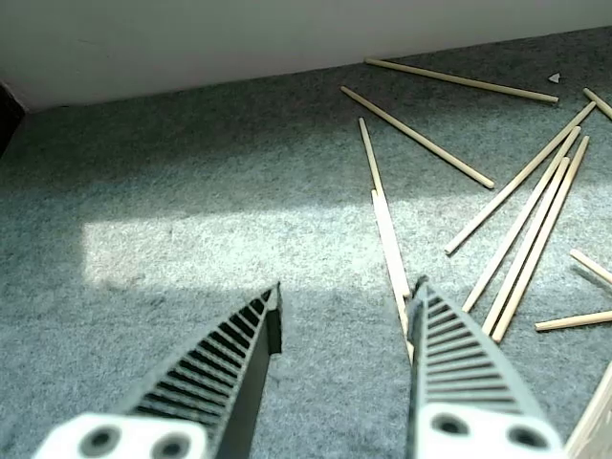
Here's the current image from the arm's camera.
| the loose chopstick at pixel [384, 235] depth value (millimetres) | 337 |
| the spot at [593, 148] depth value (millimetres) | 343 |
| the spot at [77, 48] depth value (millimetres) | 482 |
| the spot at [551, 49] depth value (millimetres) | 417 |
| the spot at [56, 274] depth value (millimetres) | 397 |
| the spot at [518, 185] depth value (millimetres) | 339 |
